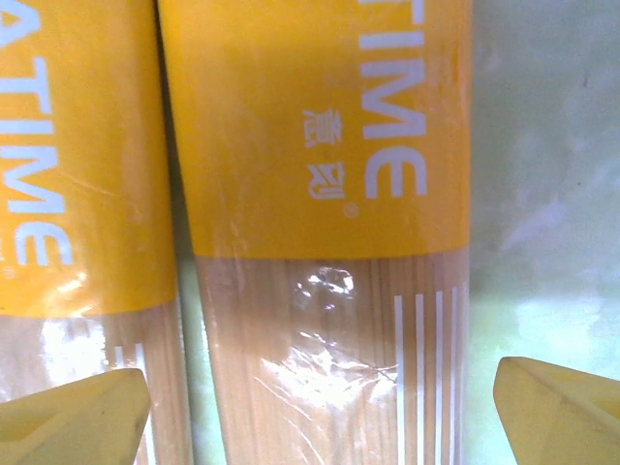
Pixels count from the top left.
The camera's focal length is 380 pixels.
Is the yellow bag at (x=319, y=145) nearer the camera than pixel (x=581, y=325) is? yes
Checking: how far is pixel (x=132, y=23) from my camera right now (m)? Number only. 0.097
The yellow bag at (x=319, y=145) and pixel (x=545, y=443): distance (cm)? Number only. 8.0
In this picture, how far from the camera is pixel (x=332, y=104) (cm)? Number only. 9.1
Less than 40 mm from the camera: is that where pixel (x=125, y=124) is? no
